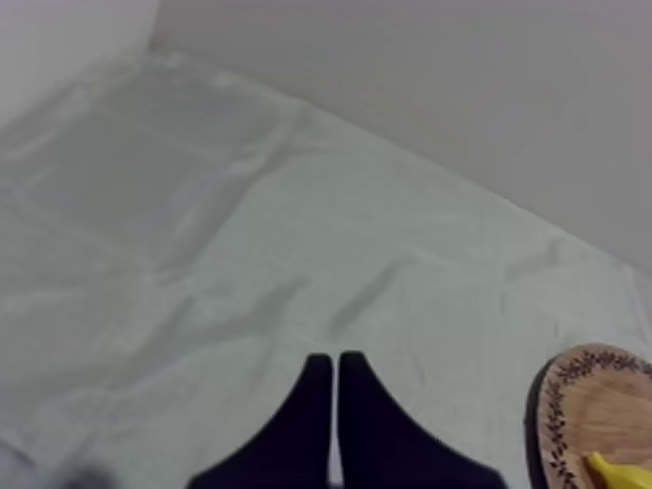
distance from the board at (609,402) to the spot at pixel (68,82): 69.0 centimetres
